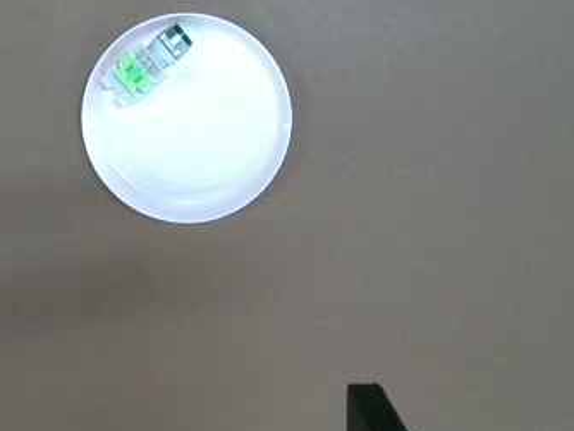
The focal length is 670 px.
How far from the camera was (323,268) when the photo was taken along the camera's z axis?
0.63 m

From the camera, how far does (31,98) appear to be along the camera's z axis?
0.57m

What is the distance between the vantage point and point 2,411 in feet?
2.04

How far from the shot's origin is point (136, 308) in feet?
2.02

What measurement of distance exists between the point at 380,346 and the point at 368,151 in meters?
0.18

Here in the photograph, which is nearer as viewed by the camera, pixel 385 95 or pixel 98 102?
pixel 98 102

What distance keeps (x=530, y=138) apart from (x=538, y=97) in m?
0.04

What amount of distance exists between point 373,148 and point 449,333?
18.9cm

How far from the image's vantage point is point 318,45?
588mm

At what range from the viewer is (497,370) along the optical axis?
66.6cm

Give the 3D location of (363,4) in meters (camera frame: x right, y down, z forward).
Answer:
(0.067, -0.187, 0.586)

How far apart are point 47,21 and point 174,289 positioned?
0.27 m

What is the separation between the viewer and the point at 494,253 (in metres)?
0.64

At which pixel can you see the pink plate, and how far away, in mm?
[217, 160], 595 mm

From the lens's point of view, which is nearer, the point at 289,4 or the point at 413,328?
the point at 289,4

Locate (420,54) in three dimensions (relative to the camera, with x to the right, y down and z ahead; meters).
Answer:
(0.117, -0.144, 0.600)

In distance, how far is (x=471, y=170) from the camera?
0.63 meters

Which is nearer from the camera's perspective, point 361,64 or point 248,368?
point 361,64
